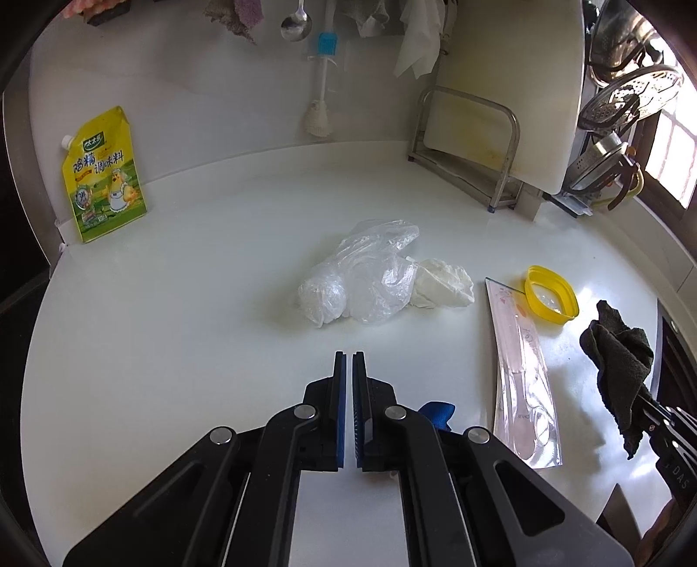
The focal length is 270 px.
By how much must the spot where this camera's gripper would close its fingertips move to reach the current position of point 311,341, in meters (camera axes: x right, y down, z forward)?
(-0.026, 0.001, 0.058)

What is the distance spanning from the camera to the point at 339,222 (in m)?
0.298

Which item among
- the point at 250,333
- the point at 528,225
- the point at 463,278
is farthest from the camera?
the point at 528,225

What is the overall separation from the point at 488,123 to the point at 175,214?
47.6 centimetres

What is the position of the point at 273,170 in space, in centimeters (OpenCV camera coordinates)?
(-12.1, -19.5, 38.5)

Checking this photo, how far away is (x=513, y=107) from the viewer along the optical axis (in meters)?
0.262

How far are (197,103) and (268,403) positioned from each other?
1.259 feet

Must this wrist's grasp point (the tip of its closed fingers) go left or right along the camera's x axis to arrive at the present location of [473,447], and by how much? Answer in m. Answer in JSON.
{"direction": "right", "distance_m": 0.033}

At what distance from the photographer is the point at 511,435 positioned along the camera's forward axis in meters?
0.142

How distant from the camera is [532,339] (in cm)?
19.5

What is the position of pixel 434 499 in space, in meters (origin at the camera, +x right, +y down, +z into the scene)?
(0.018, 0.043, 0.041)

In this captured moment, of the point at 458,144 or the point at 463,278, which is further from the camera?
the point at 458,144

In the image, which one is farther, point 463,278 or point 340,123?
point 340,123

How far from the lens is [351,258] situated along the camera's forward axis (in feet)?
0.648

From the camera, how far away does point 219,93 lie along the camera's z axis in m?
0.265

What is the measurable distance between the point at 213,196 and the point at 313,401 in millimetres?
356

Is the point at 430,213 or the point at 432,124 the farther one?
the point at 432,124

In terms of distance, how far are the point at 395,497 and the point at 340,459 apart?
0.090m

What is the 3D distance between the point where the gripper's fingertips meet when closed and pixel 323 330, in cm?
6.9

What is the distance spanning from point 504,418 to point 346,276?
0.504 feet

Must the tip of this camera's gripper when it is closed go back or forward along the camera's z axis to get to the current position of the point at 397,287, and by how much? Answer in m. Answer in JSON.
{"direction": "forward", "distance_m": 0.058}

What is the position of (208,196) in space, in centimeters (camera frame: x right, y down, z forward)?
(-20.6, -14.1, 33.5)

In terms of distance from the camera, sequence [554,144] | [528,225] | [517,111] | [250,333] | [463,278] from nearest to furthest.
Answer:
1. [250,333]
2. [463,278]
3. [554,144]
4. [517,111]
5. [528,225]

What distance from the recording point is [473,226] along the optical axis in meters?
0.328

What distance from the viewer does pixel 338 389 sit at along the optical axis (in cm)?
8.9

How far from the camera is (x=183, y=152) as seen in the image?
297 millimetres

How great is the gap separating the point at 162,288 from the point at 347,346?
182 millimetres
